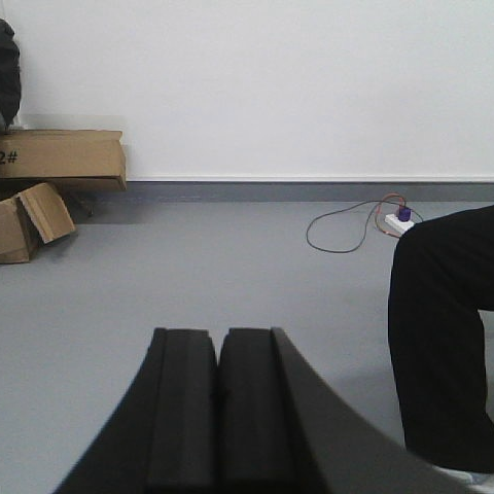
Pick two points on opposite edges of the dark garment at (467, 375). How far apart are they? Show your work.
Physical size ~ 51.6 cm
Endpoints: (467, 211), (467, 469)
Size in pixels = 469 - 211 = 258 px
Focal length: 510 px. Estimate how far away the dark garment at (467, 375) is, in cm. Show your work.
Distance = focal length * physical size / size in pixels = 510 * 51.6 / 258 = 102.0 cm
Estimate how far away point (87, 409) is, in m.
1.277
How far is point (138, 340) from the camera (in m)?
1.516
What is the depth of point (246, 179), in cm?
235.7
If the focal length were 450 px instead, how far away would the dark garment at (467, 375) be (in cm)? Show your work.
Distance = focal length * physical size / size in pixels = 450 * 51.6 / 258 = 90.0 cm
